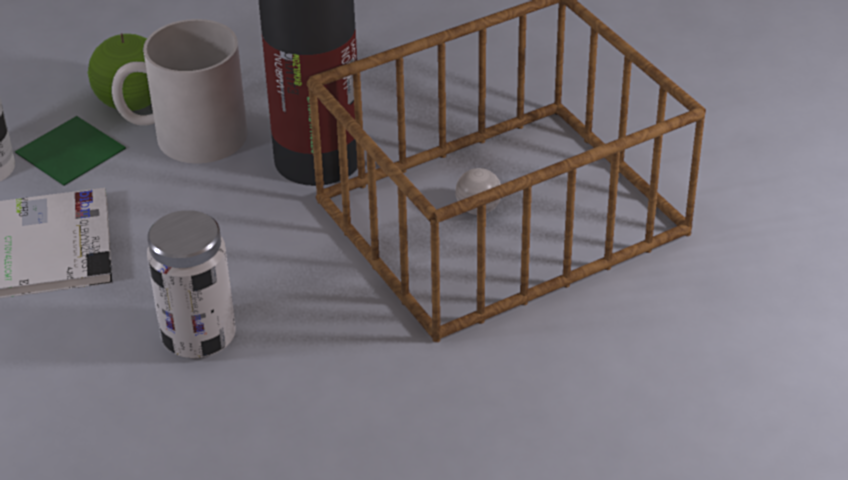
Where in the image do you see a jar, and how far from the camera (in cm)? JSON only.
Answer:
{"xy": [190, 284], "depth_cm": 139.9}

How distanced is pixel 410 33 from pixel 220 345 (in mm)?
516

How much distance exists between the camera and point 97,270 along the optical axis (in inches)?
60.35

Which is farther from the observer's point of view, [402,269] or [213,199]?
[213,199]

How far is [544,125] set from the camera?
170.4cm

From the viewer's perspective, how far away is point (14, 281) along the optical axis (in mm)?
1524

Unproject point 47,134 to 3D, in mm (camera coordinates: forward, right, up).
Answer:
(1703, -382, 107)

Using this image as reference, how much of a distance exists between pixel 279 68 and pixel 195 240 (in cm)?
23.3

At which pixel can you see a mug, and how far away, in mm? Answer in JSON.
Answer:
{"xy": [191, 99], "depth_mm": 1616}

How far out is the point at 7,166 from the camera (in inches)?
65.02

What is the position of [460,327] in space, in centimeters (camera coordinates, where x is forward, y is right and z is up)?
(147.4, 3.2, -7.7)

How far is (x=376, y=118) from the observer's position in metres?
1.718

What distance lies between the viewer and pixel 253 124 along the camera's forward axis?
1.714 meters

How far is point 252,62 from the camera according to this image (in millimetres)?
1796

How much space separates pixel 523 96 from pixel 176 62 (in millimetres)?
350

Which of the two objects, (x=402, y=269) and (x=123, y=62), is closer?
(x=402, y=269)

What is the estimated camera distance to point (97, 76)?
5.550ft

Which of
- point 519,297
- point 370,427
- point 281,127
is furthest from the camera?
point 281,127

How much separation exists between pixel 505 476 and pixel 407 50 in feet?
1.397
